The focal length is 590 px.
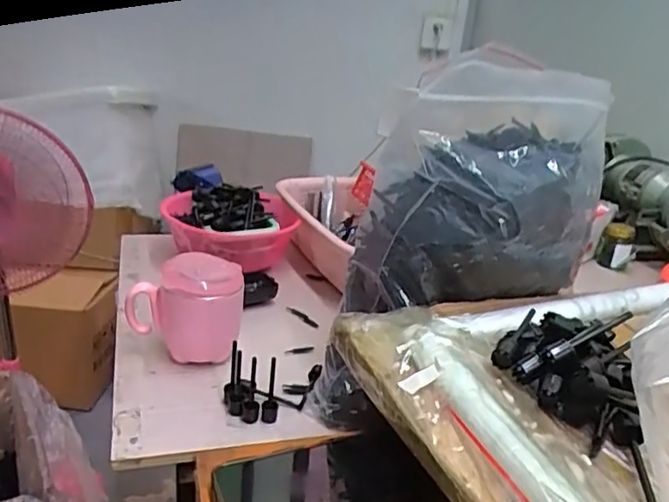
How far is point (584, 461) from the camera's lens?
0.301 metres

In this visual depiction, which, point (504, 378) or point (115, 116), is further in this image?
point (115, 116)

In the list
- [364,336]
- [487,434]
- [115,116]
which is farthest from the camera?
[115,116]

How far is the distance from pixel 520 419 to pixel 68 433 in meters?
0.936

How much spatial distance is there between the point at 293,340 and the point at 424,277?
0.223 metres

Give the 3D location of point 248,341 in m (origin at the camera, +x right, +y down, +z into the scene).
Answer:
(-0.091, 0.097, 0.629)

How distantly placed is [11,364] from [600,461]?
3.586 ft

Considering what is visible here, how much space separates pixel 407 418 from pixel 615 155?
0.932 metres

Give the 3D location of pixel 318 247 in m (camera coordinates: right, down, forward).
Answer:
(-0.021, -0.005, 0.796)

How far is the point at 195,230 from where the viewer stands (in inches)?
29.02

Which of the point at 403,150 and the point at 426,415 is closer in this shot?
the point at 426,415

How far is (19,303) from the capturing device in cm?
151.0

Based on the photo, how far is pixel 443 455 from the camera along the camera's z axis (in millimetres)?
306

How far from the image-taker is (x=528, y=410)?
0.330 m

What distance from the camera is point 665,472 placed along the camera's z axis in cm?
30.2

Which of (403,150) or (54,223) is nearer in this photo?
(403,150)

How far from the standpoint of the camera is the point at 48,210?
1028 mm

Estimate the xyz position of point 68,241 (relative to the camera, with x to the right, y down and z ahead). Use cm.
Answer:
(-48.3, -1.8, 107.3)

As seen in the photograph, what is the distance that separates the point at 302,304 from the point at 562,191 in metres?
0.372

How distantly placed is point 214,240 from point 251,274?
6.5 centimetres

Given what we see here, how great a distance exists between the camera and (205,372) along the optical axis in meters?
0.588

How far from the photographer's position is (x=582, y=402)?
0.328m

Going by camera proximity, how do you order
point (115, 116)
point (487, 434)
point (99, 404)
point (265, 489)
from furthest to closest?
point (99, 404)
point (115, 116)
point (265, 489)
point (487, 434)
